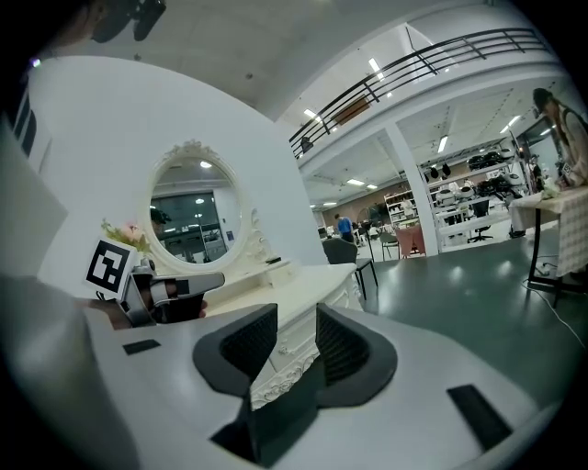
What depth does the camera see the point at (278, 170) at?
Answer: 1.01 meters
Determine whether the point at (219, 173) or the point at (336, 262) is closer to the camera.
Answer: the point at (219, 173)
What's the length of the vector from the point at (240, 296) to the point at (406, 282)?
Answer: 1.94 meters
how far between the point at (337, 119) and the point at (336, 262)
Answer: 3.02 meters
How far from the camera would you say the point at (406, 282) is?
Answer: 1.47 meters
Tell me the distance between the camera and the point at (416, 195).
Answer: 1.84 meters
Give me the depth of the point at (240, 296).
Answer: 0.58 meters
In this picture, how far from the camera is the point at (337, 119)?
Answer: 2.45 meters
